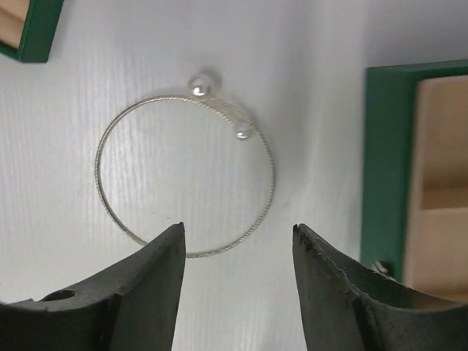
Depth-wise, along the approach, the green case at pixel (393, 81) lies in front of the fingers by 5.4 cm.
Compared with the jaws, the green case at pixel (393, 81) is off to the right.
